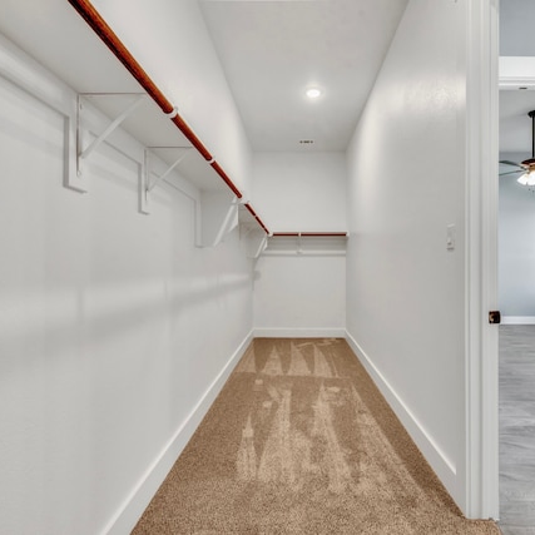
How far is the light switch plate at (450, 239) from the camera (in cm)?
161.4
